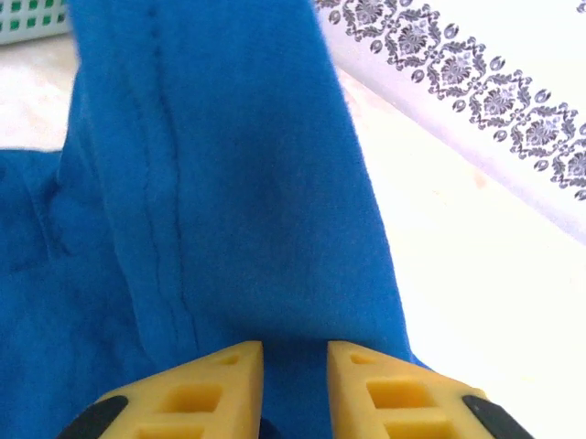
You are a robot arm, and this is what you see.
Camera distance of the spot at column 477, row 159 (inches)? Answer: Around 17.4 inches.
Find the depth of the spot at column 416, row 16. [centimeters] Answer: Close to 38.7 centimeters.
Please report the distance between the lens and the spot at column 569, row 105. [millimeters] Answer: Around 377 millimeters.
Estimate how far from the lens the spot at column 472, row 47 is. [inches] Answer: It's about 15.0 inches away.
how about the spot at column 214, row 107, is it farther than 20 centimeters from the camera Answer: no
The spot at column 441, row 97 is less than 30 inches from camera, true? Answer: yes
